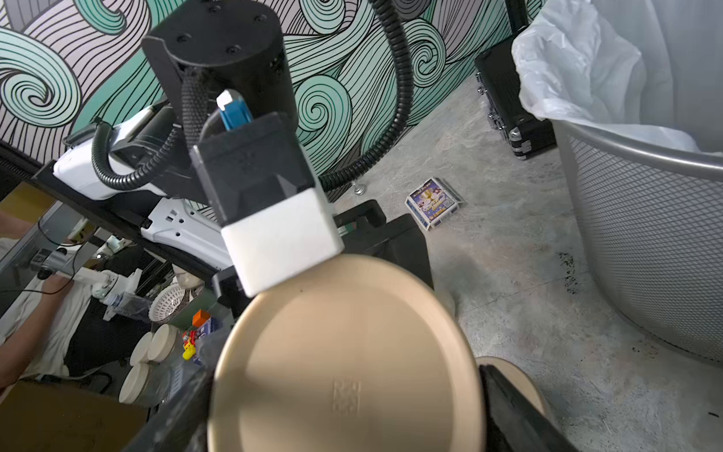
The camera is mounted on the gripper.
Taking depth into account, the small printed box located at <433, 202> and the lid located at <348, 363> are 50.9 cm apart.
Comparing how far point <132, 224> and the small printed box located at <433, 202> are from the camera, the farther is the small printed box located at <433, 202>.
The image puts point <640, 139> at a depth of 15.1 cm.
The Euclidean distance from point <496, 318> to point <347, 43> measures 59.6 cm.
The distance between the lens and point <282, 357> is 8.5 cm.
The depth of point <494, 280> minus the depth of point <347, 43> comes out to -20.7 cm.
